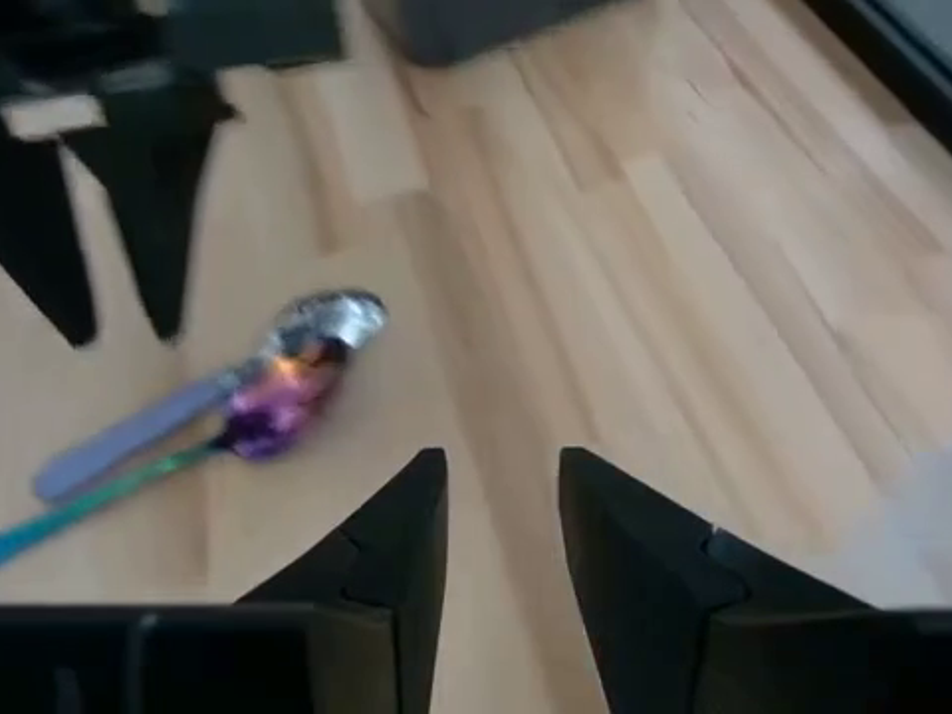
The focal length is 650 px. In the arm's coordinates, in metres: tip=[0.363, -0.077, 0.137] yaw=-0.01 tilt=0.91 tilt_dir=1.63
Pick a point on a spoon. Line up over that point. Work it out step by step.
Spoon: at (278, 399)
Spot straight below the gripper: (516, 622)
Gap right in the picture ≈ -0.092 m
Gap up in the picture ≈ 0.081 m
Picture right, in the arm's axes = (cos(yaw), sin(yaw)) = (cos(-0.01), sin(-0.01)) = (1.000, -0.010)
Picture up, in the arm's axes = (-sin(yaw), cos(yaw)) = (0.010, 1.000)
Move = gap right * picture right + gap up * picture up = -0.092 * (1.000, -0.010) + 0.081 * (0.010, 1.000) = (-0.091, 0.082) m
Target = tip + move = (0.363, -0.077) + (-0.091, 0.082) = (0.272, 0.005) m
Distance to move = sqrt((-0.091)^2 + 0.082^2) = 0.122 m
Already lined up (within 0.02 m)? 0.122 >= 0.02, so no
